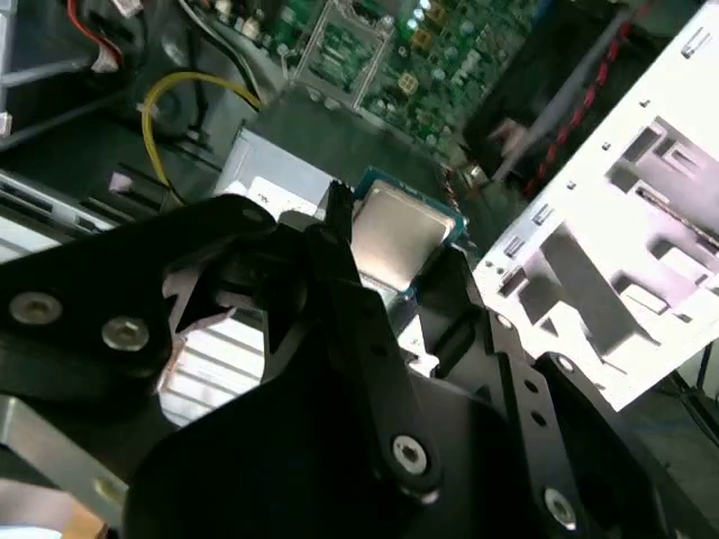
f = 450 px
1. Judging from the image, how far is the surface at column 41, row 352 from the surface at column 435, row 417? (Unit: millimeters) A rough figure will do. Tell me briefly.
63mm
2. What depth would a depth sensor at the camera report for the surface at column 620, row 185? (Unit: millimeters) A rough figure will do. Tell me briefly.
Approximately 368mm.
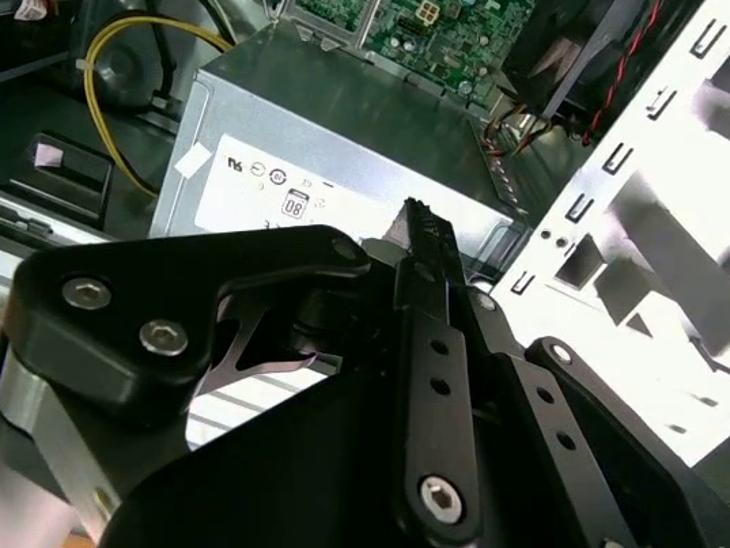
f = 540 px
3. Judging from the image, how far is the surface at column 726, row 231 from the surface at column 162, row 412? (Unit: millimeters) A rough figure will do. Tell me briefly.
421mm
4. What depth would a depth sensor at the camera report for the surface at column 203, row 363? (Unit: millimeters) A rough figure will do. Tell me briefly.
Approximately 77mm.
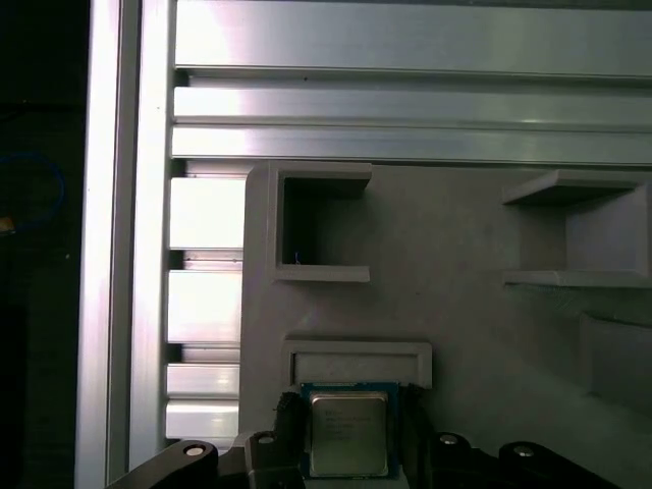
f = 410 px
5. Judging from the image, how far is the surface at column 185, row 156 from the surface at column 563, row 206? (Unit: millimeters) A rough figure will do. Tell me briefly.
162mm
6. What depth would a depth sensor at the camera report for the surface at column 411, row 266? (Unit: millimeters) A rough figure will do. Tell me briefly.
Approximately 169mm.
